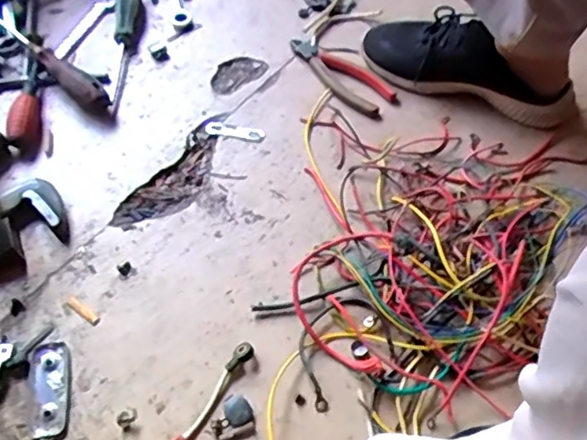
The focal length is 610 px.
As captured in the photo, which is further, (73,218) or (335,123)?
(335,123)

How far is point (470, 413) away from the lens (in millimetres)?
511

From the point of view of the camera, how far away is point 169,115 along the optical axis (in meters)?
0.706

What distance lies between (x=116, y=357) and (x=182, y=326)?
0.205 ft

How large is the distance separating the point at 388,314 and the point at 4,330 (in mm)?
350

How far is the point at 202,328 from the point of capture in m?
0.570

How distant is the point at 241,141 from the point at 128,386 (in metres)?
0.283

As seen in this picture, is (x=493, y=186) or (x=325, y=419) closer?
(x=325, y=419)

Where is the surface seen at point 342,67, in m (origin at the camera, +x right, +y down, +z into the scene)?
(0.060, -0.187, 0.747)

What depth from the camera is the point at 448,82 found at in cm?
68.4

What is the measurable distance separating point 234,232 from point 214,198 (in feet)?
0.152

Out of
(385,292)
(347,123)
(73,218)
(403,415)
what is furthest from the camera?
(347,123)

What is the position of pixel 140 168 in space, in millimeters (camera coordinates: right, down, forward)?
(-162, -55, 666)

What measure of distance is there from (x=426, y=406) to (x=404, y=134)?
30.5cm

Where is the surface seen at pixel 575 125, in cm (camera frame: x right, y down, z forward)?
(31.8, -10.7, 67.0)

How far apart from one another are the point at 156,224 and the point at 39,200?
11.3 cm

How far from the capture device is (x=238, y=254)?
1.996ft

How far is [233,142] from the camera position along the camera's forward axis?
26.83 inches

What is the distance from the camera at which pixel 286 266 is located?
1.965ft

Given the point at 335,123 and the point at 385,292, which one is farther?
the point at 335,123

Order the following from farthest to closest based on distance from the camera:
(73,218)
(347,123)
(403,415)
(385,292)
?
1. (347,123)
2. (73,218)
3. (385,292)
4. (403,415)

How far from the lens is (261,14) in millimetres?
803

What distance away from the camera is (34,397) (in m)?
0.541
